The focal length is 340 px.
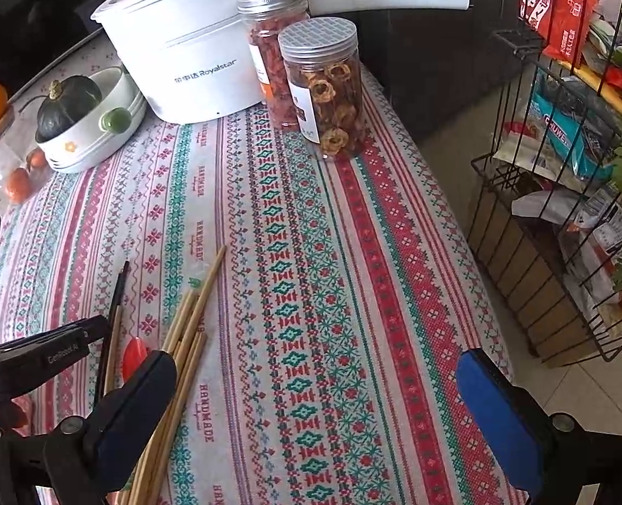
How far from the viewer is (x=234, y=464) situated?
0.591 feet

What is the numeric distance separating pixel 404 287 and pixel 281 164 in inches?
6.34

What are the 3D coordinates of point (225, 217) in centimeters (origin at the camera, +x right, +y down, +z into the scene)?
(-7.3, -3.0, 28.2)

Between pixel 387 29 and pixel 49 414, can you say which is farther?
pixel 387 29

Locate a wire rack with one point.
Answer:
(561, 254)

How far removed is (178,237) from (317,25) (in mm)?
211

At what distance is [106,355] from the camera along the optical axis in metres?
0.231

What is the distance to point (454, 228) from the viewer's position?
9.61 inches

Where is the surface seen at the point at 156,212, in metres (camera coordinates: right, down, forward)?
(-0.150, -0.039, 0.302)

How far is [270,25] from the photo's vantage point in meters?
0.225

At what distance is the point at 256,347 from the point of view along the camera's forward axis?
0.726 feet

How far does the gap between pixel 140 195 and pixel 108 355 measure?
169mm

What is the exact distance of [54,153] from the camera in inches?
12.42

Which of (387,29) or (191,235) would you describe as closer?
(191,235)

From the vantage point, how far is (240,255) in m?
0.261

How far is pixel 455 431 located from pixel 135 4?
404 mm

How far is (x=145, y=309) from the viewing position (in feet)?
0.826

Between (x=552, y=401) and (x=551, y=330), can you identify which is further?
(x=552, y=401)
